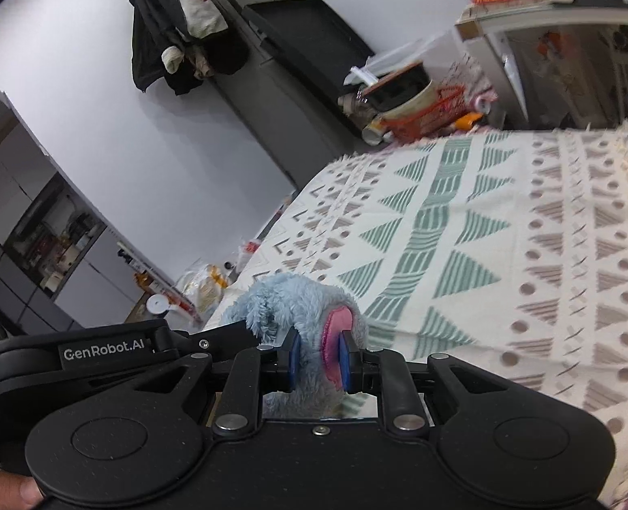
From the lens, point column 374, row 9 is about 741 millimeters away.
The photo places point column 484, row 419 at a depth of 50 millimeters.
Point column 462, row 80 sits 730 millimeters from the camera.
Of point column 368, row 242 and point column 426, row 62, the one with the larger depth is point column 426, row 62.
The actual distance between point column 244, row 275 and point column 426, row 62 is close to 678 millimeters.
Straight-line distance, point column 462, row 80 to point column 374, row 9: 374 millimeters.
A string stretched from point column 368, row 242 to point column 484, row 419 would measure 440 millimeters.
The camera sees point column 432, row 130 at a depth of 583 millimeters.
